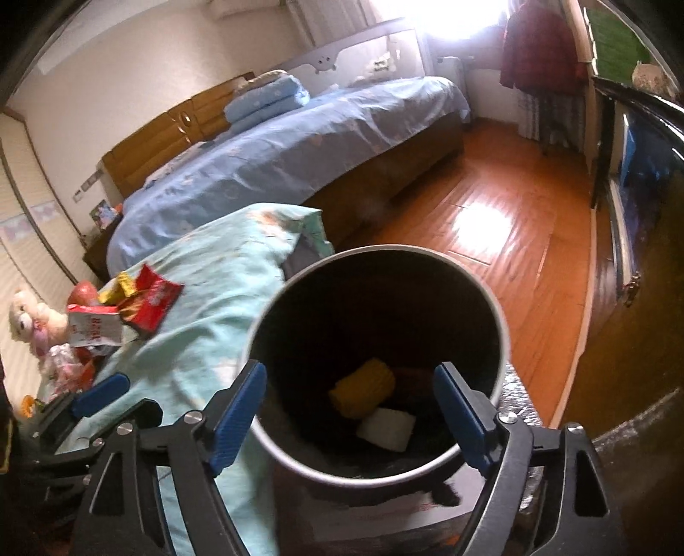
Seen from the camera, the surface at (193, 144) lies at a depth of 72.4 inches.
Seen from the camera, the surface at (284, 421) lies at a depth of 7.6 inches.
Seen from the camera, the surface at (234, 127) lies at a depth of 55.2 inches.
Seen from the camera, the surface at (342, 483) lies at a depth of 4.7 inches.
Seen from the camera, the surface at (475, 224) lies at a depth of 35.9 inches.
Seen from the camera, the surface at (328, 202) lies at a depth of 32.2 inches.
